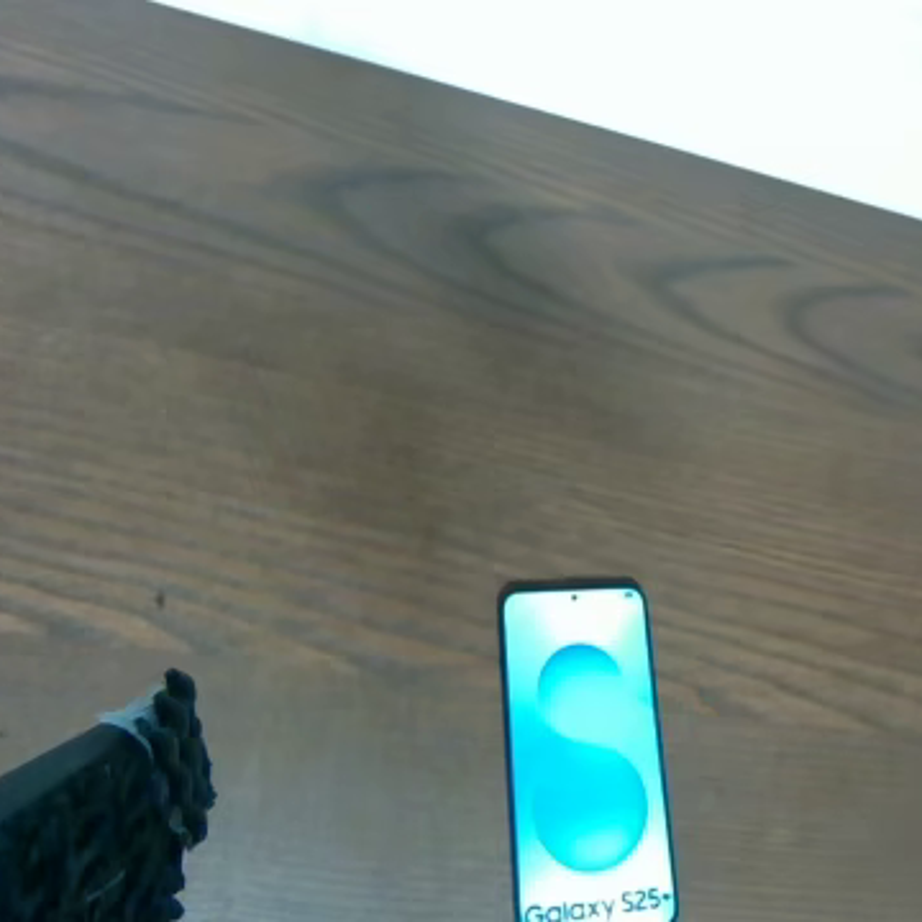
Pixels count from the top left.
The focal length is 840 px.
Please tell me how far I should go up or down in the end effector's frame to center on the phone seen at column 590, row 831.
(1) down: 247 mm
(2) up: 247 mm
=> 1
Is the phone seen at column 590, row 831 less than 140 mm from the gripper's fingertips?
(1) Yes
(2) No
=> 2
